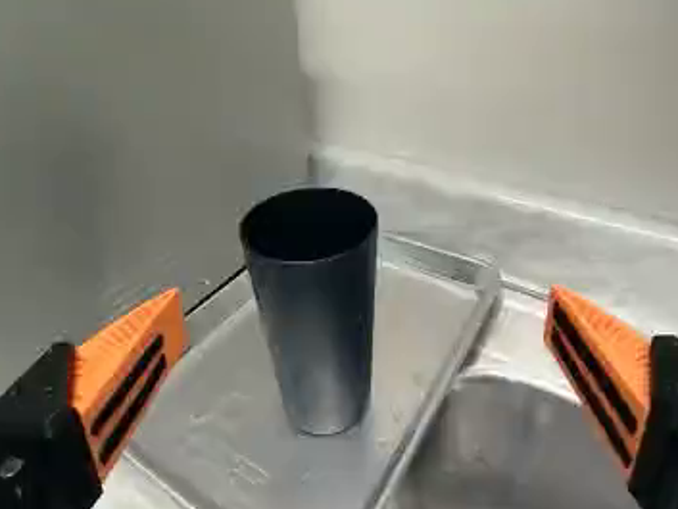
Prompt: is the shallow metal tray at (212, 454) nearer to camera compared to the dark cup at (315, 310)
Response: no

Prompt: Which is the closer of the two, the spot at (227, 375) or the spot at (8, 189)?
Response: the spot at (8, 189)

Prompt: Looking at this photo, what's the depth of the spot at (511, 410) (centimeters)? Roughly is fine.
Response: 41 cm

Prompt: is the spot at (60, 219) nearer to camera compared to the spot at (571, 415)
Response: yes

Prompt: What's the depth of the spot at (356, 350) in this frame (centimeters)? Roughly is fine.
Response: 32 cm

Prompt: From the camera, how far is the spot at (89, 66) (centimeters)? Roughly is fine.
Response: 28 cm

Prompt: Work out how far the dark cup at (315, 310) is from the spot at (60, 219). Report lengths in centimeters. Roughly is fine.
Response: 18 cm

